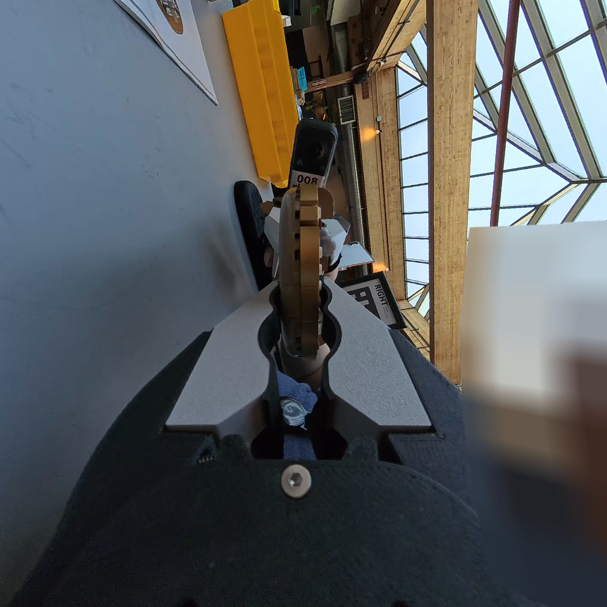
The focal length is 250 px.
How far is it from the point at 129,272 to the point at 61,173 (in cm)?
4.5

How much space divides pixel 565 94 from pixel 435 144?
2.620m

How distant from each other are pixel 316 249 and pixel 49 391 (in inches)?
4.03

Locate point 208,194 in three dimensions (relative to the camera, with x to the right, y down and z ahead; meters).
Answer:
(-0.091, -0.105, 0.245)

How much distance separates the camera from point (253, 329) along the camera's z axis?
96 mm

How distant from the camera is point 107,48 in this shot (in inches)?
5.37

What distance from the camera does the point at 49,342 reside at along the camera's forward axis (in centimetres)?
8.3

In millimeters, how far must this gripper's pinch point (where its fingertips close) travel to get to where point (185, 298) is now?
82

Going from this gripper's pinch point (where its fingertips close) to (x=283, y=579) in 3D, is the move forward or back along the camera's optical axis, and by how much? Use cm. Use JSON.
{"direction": "back", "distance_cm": 11.4}

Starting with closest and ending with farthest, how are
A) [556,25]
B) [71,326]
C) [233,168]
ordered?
[71,326]
[233,168]
[556,25]

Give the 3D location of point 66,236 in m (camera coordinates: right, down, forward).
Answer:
(-0.089, -0.025, 0.096)

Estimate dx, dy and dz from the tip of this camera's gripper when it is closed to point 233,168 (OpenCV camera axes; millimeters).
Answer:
(-96, -173, 201)

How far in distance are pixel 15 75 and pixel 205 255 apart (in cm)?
13.4

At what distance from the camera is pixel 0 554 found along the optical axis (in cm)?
6.4

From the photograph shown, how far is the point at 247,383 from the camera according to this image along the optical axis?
75 mm

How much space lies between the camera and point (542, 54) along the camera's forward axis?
412.6 cm

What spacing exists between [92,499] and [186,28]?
0.386 m

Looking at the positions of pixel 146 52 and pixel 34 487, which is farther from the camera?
pixel 146 52

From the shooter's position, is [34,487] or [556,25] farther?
[556,25]

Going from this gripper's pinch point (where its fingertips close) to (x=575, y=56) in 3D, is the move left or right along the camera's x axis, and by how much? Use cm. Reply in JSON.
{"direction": "right", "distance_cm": 414.7}

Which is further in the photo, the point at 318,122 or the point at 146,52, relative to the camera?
the point at 318,122

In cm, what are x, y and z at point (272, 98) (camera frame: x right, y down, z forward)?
(-5.9, -39.2, 48.6)

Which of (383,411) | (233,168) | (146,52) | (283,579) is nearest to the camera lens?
(283,579)

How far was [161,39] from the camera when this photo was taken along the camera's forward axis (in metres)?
0.198

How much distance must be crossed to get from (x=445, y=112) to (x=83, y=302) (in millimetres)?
5082

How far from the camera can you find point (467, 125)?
3790 millimetres

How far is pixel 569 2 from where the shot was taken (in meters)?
3.553
